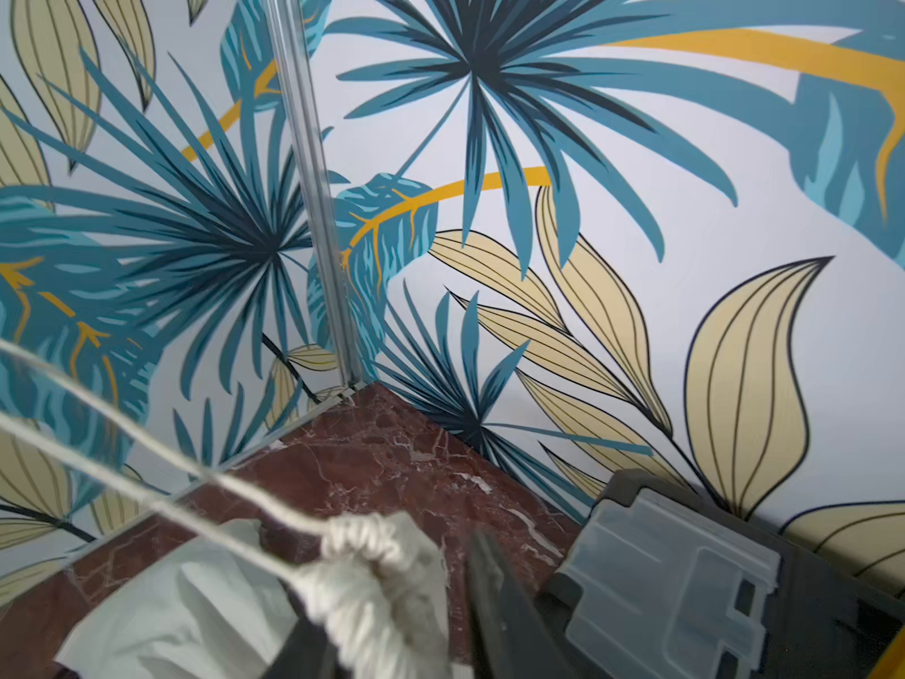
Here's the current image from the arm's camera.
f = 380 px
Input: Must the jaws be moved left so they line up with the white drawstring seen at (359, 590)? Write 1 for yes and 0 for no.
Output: 1
